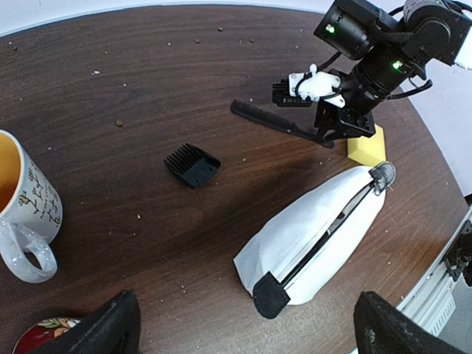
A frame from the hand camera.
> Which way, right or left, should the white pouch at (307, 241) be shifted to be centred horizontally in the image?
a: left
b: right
a
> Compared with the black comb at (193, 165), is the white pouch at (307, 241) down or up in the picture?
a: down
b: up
a
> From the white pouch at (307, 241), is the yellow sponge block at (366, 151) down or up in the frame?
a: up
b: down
a
